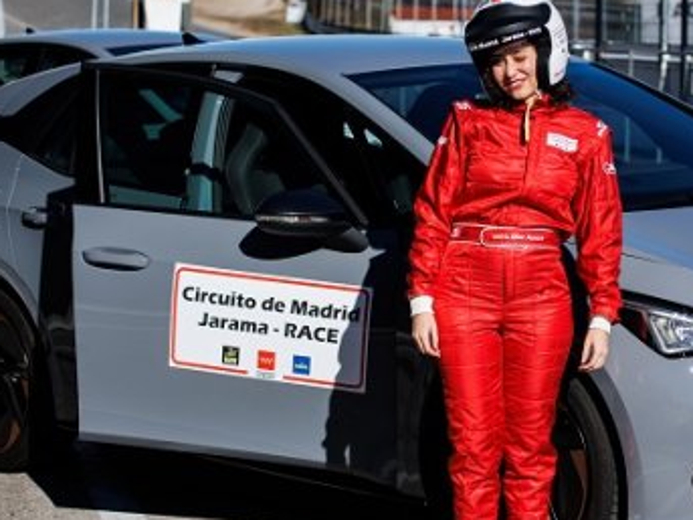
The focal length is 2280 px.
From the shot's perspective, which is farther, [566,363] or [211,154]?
[211,154]

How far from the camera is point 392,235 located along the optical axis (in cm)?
645

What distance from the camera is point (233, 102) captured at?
7.26 meters

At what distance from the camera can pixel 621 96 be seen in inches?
295

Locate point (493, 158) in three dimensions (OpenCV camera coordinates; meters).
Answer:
(0.37, -0.26, 5.76)

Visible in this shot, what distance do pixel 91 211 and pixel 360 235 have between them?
1.23 metres

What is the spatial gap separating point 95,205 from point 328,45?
92 cm

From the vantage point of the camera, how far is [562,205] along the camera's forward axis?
18.9ft

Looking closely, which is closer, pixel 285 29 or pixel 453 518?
pixel 453 518

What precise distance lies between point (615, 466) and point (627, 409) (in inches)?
6.8

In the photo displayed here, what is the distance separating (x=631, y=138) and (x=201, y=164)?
1.37 metres

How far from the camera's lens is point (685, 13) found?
22.7 metres

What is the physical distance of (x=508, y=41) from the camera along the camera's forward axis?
5.72m

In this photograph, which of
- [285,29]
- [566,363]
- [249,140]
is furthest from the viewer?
[285,29]

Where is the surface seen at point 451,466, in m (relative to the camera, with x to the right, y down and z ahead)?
(0.27, 0.54, 5.93)

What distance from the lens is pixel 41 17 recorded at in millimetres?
76324

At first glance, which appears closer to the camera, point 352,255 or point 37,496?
point 352,255

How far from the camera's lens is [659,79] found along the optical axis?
75.6 ft

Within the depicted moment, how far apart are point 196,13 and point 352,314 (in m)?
74.5

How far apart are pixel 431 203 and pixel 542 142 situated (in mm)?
328

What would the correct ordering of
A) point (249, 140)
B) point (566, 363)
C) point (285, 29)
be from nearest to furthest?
point (566, 363)
point (249, 140)
point (285, 29)

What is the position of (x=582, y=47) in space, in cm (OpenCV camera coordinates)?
(251, -226, 2410)

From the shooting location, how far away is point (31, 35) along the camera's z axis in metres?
14.5
